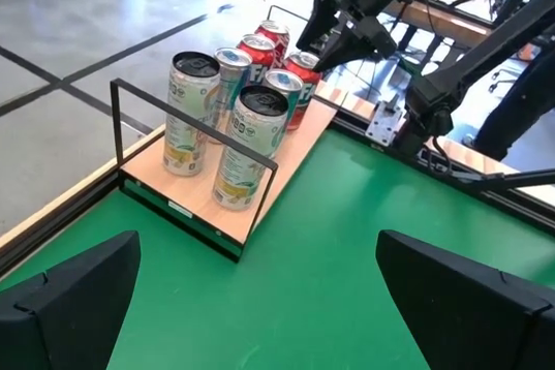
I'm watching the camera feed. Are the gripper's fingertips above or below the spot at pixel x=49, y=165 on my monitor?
Below
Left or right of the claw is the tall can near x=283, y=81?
Right
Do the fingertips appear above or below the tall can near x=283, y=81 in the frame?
Below
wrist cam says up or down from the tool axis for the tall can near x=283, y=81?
Up
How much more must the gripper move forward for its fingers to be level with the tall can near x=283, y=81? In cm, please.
36.8cm
